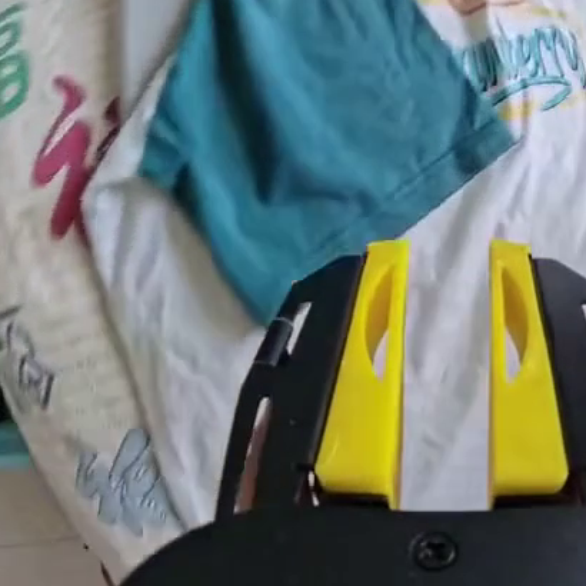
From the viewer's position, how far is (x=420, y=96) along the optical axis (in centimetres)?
20.2

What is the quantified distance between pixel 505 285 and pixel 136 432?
0.220 meters

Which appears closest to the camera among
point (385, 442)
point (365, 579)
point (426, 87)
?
point (365, 579)

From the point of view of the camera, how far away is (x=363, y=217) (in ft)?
0.688

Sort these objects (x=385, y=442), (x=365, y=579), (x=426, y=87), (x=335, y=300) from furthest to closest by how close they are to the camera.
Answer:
(x=426, y=87) > (x=335, y=300) > (x=385, y=442) > (x=365, y=579)

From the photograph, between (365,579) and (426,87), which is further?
(426,87)

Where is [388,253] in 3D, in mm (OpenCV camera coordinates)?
(26, -11, 111)

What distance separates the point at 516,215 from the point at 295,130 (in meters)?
0.142

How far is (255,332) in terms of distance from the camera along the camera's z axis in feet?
0.726

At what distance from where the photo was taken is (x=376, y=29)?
197 mm

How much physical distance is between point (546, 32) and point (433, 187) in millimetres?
159

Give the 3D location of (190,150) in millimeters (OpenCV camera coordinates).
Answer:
(-57, -71, 206)

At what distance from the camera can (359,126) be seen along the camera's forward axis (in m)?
0.204

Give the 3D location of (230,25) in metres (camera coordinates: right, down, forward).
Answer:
(-0.045, -0.142, 0.195)

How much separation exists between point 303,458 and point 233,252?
0.152 metres

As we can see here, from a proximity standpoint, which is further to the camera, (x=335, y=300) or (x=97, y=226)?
(x=97, y=226)

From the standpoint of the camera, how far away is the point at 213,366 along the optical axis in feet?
0.717

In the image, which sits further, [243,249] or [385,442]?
[243,249]

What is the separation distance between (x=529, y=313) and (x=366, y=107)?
0.163m

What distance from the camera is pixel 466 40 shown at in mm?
204

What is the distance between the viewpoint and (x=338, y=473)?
6.8cm

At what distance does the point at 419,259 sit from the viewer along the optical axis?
0.212 meters
